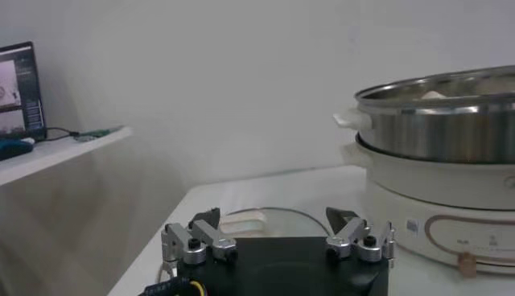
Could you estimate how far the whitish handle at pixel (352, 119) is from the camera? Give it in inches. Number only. 15.1
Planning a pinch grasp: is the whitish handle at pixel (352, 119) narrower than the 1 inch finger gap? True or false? false
